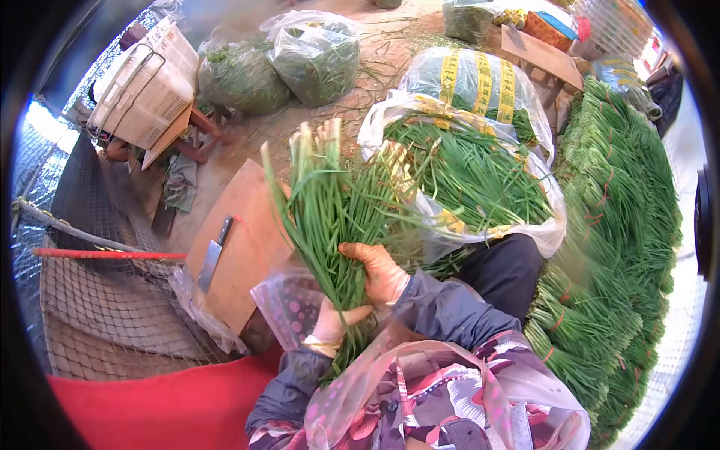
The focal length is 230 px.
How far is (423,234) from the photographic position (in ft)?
1.542

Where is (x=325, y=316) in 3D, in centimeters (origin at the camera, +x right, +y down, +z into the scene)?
(-6.2, 15.4, 36.0)

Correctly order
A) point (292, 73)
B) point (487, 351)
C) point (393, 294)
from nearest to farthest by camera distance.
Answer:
1. point (487, 351)
2. point (393, 294)
3. point (292, 73)

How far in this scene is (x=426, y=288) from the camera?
0.303m

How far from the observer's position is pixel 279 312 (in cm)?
42.3

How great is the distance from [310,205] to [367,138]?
336 mm

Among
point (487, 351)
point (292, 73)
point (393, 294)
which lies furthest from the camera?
point (292, 73)

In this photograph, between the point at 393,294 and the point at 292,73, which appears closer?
the point at 393,294

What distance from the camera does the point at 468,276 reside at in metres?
0.473

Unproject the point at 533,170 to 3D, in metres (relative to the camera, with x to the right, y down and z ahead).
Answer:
(0.502, -0.157, 0.526)

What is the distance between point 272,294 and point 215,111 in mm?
1158

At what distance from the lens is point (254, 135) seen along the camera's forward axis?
1.090 metres

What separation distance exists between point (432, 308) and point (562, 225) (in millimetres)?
408

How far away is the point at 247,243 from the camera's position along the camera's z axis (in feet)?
2.022

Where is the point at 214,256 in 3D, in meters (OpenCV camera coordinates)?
(-0.472, 0.103, 0.620)

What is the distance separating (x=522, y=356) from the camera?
0.184 m

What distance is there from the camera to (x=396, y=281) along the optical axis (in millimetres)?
332

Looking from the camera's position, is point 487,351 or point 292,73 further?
point 292,73

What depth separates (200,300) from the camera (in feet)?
2.044

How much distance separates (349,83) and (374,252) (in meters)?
0.948

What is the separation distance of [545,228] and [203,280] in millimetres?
994

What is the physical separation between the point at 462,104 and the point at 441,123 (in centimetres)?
17.9
